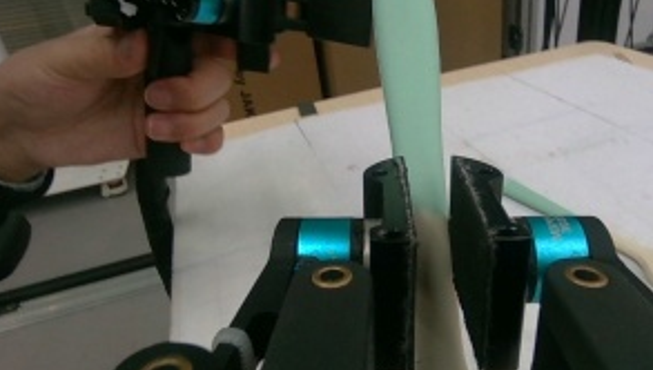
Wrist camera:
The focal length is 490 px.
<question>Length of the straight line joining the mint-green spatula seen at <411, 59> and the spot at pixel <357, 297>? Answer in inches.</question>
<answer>3.0 in</answer>
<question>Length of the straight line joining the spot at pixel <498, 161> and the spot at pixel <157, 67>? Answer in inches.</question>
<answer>10.1 in</answer>
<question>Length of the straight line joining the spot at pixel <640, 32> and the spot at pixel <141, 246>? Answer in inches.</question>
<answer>91.8 in</answer>
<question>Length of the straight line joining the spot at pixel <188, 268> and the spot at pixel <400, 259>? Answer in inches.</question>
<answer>10.9 in</answer>
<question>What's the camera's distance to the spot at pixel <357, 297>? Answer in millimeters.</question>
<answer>63 mm</answer>
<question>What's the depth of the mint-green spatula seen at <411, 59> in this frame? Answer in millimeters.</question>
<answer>121 mm</answer>
